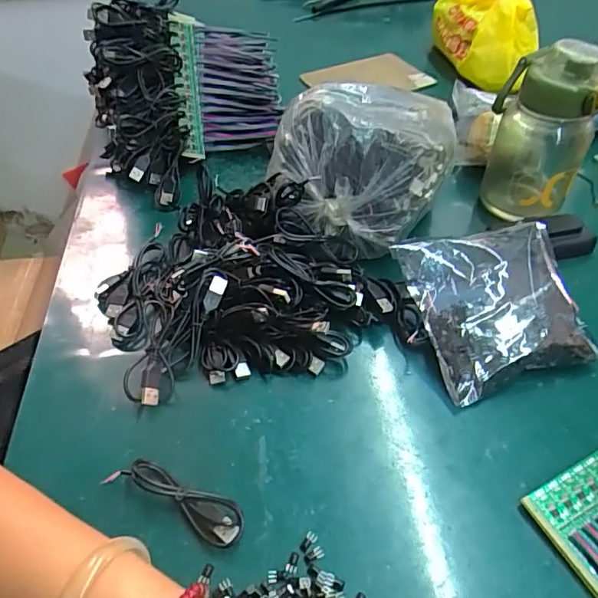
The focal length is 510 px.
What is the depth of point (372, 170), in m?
0.45
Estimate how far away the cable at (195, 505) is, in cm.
33.9
